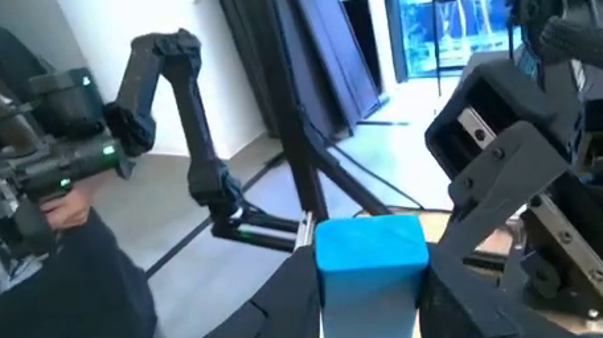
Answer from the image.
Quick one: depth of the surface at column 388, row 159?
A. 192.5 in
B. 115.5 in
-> B.
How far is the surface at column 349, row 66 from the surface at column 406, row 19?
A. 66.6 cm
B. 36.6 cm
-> A.
